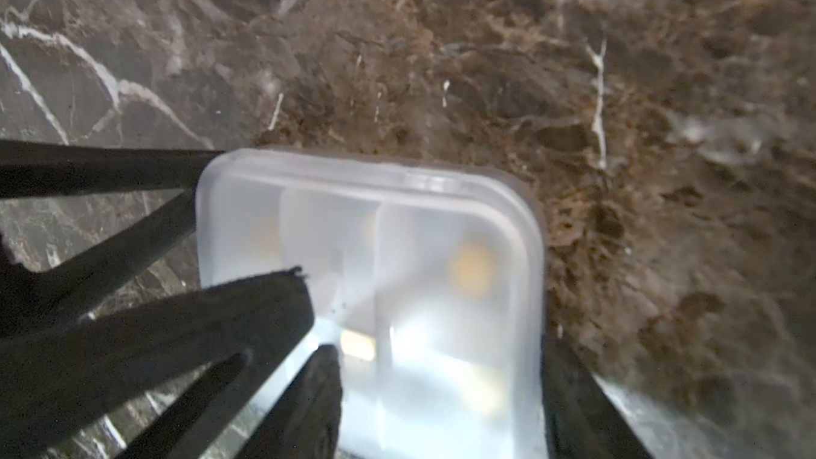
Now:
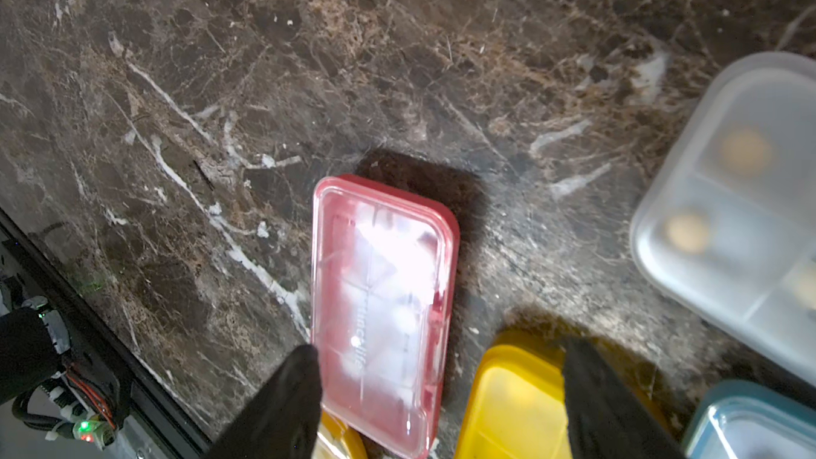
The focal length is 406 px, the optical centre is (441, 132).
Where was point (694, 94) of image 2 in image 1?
out of view
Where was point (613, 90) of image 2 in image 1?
out of view
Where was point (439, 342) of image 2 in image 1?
out of view
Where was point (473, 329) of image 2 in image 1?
out of view
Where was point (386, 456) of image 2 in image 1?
out of view
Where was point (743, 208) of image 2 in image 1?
out of view
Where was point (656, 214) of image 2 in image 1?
out of view
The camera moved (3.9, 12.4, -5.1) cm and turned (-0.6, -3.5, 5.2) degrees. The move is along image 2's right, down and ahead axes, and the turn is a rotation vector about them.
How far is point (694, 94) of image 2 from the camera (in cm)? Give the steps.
In image 1: out of view, so can't triangulate
Depth ≈ 12.6 cm
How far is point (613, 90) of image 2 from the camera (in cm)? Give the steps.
In image 1: out of view, so can't triangulate
Depth ≈ 13.5 cm
